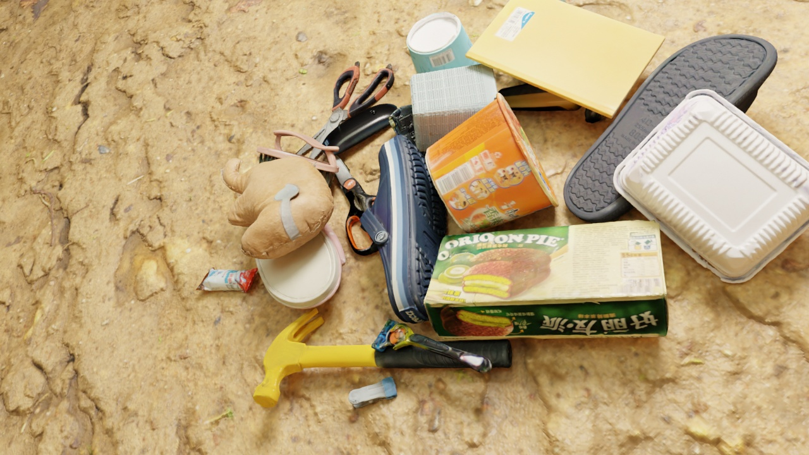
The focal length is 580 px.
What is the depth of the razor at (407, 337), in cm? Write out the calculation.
Edge pixels: (378, 334), (491, 369)
Physical span across the view ≈ 12.9 cm
Span in pixels = sqrt((491 - 378)^2 + (369 - 334)^2) = 118 px
Distance from the camera = focal length * physical span / span in pixels = 580 * 12.9 / 118 = 63.4 cm
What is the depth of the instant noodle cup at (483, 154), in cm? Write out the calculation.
Edge pixels: (497, 93), (553, 205)
Physical span across the view ≈ 15.2 cm
Span in pixels = sqrt((553 - 497)^2 + (205 - 93)^2) = 125 px
Distance from the camera = focal length * physical span / span in pixels = 580 * 15.2 / 125 = 70.5 cm
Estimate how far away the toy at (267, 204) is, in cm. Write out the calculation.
Edge pixels: (229, 210), (332, 210)
Physical span across the view ≈ 14.1 cm
Span in pixels = 332 - 229 = 103 px
Distance from the camera = focal length * physical span / span in pixels = 580 * 14.1 / 103 = 79.4 cm
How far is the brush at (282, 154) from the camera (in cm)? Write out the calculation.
Edge pixels: (257, 148), (339, 171)
Physical span across the view ≈ 12.9 cm
Span in pixels = sqrt((339 - 257)^2 + (171 - 148)^2) = 85 px
Distance from the camera = focal length * physical span / span in pixels = 580 * 12.9 / 85 = 88.0 cm
